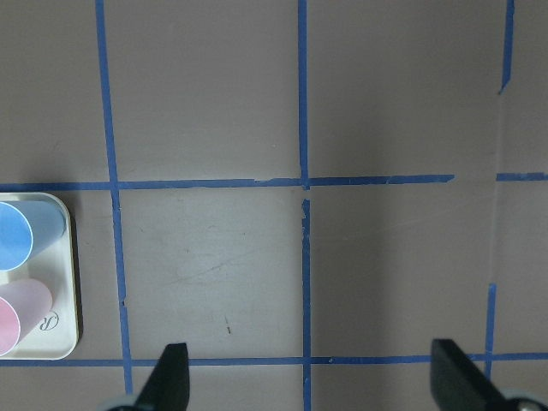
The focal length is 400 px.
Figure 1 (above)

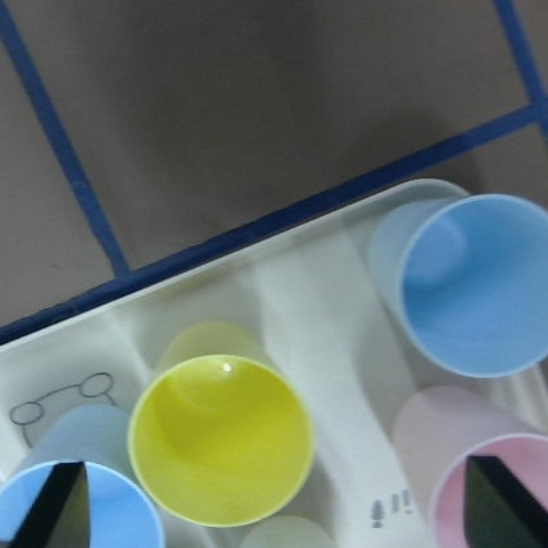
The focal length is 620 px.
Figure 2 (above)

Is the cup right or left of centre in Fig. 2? right
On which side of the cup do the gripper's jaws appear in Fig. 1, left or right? right
